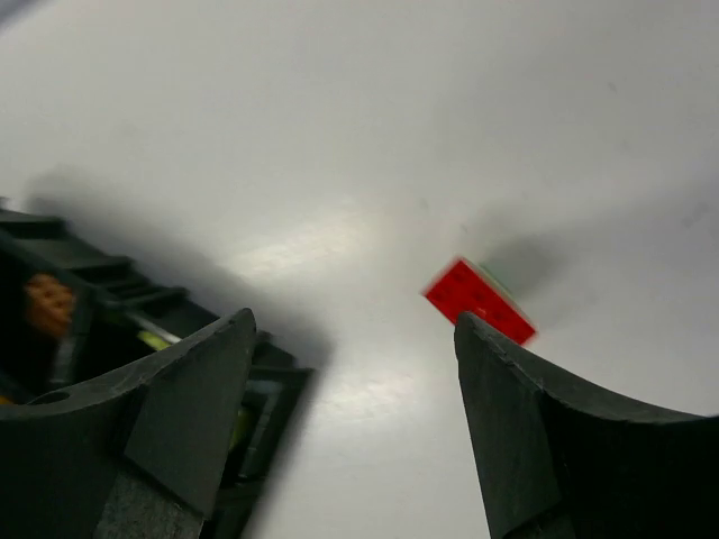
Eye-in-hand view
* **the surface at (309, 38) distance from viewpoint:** 34.1 centimeters
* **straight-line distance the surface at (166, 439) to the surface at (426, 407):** 28.6 centimeters
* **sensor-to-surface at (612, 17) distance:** 28.7 centimeters
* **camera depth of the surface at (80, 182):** 41.2 centimeters
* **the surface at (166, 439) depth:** 9.0 centimeters
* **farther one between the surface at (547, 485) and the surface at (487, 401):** the surface at (487, 401)
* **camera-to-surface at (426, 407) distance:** 35.2 centimeters
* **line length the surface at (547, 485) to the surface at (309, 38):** 35.2 centimeters
